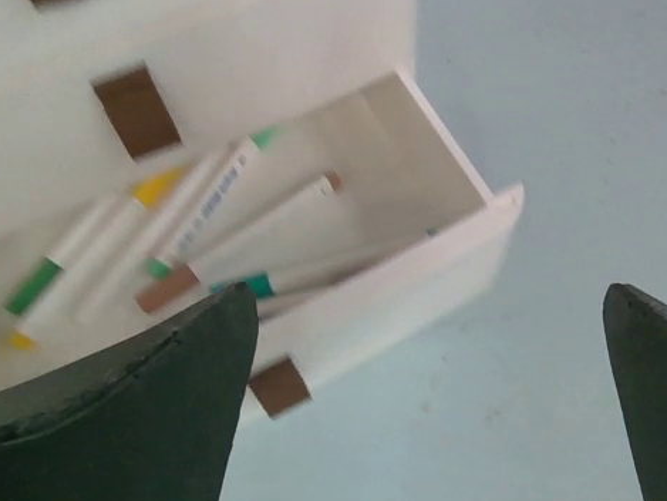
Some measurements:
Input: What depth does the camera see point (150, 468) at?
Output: 105 millimeters
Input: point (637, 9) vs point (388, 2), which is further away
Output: point (637, 9)
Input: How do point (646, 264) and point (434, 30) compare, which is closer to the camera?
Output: point (646, 264)
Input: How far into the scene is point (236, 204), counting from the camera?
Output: 357 millimeters
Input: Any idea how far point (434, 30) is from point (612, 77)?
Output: 126 millimeters
